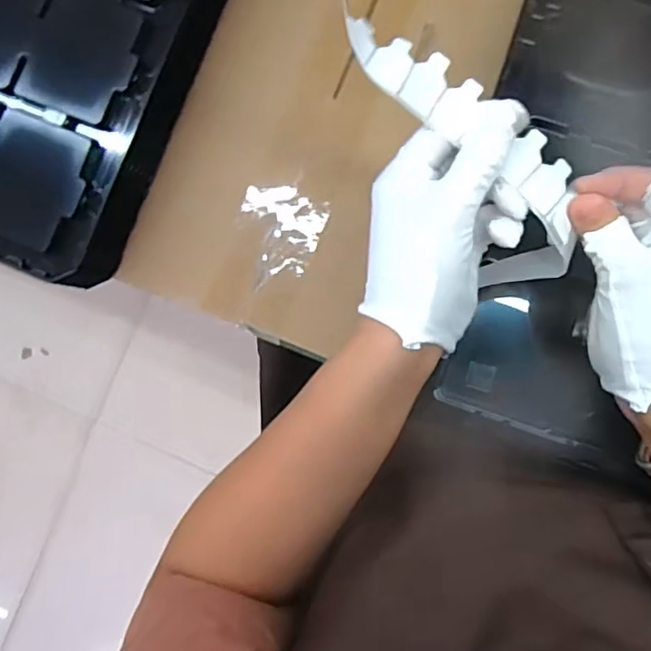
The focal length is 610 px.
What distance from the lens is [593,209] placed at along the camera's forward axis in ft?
0.97

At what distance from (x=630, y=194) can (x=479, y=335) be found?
159 millimetres

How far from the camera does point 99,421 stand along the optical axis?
4.519ft

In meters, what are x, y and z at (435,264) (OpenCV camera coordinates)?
(0.053, -0.029, 0.281)

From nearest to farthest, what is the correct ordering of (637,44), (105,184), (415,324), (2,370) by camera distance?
(415,324), (637,44), (105,184), (2,370)

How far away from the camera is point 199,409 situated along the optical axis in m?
1.44

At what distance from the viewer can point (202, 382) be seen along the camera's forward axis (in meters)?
1.43

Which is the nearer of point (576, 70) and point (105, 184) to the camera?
point (576, 70)

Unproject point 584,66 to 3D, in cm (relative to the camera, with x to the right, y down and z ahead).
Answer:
(18.4, -18.4, 40.5)

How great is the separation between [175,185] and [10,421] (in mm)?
1156

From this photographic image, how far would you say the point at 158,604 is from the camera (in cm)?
37.1

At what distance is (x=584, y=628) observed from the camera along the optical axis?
0.886 ft

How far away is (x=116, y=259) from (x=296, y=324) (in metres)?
0.16

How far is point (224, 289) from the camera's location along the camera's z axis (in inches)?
20.80

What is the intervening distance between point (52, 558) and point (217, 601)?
3.915ft

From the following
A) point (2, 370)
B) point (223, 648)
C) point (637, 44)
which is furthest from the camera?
point (2, 370)

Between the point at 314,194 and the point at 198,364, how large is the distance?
950 mm

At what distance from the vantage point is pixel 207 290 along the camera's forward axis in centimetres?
53.1

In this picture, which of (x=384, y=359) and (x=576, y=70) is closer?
(x=384, y=359)

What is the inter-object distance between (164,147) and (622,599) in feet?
1.55

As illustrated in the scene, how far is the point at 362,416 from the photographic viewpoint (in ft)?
1.04

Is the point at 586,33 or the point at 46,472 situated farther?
the point at 46,472

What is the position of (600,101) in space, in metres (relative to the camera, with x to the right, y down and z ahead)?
(0.196, -0.159, 0.405)
